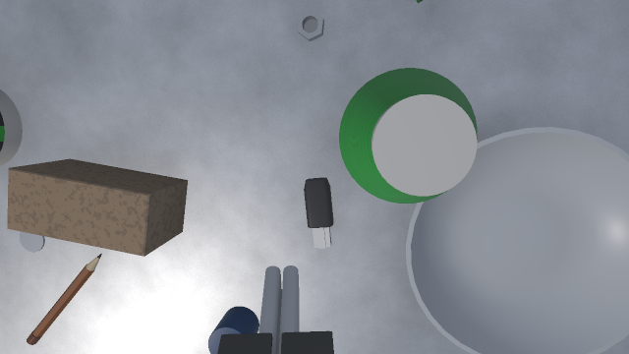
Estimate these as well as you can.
Which one are the fingertips closer to: the cylinder located at (234, 324) or the bottle located at (408, 136)?
A: the bottle B: the cylinder
=> A
What is the forward (approach-axis) distance from the jaw tips to the bowl located at (528, 247)?
A: 5.0 cm B: 8.1 cm
=> B
Does point (467, 217) appear on the left or right relative to the tool tip?
A: left B: right
=> B
Looking at the gripper, is the nut located at (308, 17) off to its left or its right?
A: right B: left
=> A
If the gripper were to line up with the bowl located at (528, 247), would it shift left or right?
A: right B: left
=> A
Is the gripper's aim off the plug located at (318, 210) by no more than 2 cm?
A: Yes B: No
=> B
Are your fingers closer to the box located at (96, 205) or the pencil located at (63, 301)?
A: the pencil B: the box
=> B
